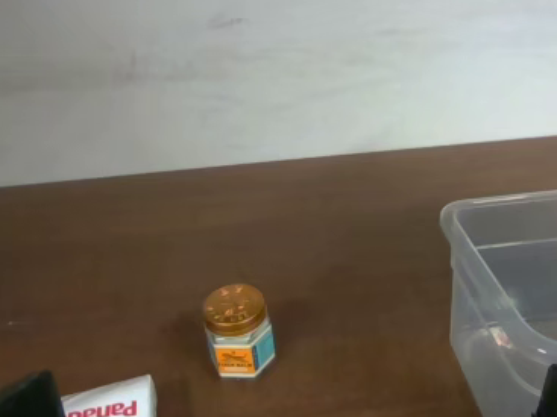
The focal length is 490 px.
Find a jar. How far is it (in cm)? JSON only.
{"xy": [234, 307], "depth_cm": 29.9}
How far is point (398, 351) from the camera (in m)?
0.329
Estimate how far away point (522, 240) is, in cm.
30.3
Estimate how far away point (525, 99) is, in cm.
61.0
